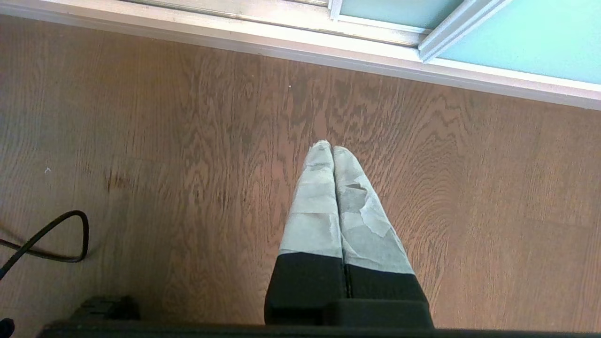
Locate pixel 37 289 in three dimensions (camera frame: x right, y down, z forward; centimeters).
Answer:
(-51.9, 23.5, 58.4)

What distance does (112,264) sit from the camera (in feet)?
1.910

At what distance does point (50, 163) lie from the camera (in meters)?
0.569

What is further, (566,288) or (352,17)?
(566,288)

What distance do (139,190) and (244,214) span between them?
0.207m

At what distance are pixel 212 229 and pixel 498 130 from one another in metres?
0.581

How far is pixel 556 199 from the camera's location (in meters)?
0.580

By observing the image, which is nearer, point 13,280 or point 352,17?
point 352,17

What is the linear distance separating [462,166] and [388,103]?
18.7 cm

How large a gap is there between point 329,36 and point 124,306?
625mm

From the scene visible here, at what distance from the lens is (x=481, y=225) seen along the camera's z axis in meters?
0.582

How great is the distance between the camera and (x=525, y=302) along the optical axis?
23.33 inches

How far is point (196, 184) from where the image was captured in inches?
22.58

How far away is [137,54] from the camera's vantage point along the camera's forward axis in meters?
0.557

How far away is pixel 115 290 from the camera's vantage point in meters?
0.585

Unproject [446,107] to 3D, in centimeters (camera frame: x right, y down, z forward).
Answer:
(27.3, -11.9, 56.6)

